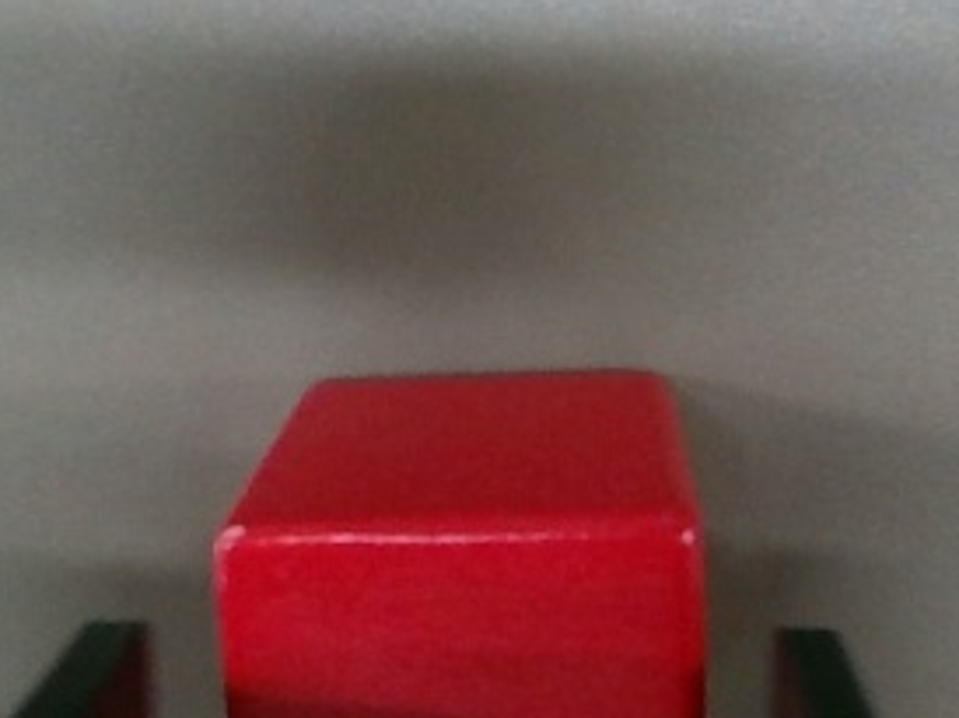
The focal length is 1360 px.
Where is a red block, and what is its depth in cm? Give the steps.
Pixel: (460, 583)
Endpoints: (225, 671), (701, 654)
Size in pixels = sqrt((701 - 225)^2 + (671 - 654)^2) = 476 px
True size: about 5.0 cm
Distance from the camera = focal length * true size / size in pixels = 1360 * 5.0 / 476 = 14.3 cm
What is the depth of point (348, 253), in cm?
18.0
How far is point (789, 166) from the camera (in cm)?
17.7
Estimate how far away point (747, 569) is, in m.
0.186
